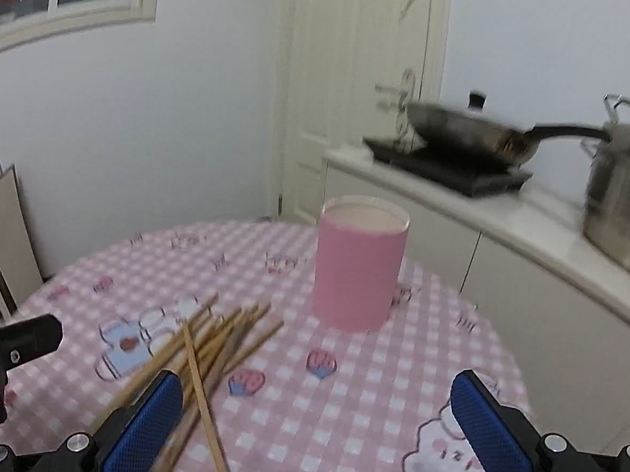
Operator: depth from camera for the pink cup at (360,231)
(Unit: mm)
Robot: 258 mm.
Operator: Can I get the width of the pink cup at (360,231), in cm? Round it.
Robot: 7 cm.
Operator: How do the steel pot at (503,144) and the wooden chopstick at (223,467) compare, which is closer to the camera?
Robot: The wooden chopstick.
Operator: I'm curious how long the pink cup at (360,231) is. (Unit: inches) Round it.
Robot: 5 in.
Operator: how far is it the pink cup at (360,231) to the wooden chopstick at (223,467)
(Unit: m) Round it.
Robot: 0.20 m.
